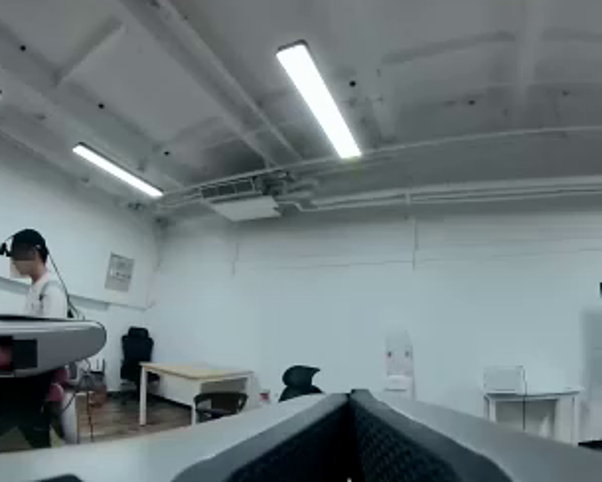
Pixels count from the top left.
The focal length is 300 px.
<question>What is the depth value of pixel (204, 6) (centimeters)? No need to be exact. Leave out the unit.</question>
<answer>207</answer>
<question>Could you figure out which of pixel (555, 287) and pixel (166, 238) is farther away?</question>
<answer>pixel (166, 238)</answer>
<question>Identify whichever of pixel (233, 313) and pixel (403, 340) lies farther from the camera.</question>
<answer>pixel (233, 313)</answer>
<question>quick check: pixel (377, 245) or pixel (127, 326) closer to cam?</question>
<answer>pixel (377, 245)</answer>
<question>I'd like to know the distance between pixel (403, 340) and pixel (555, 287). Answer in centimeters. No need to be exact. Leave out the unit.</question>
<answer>171</answer>
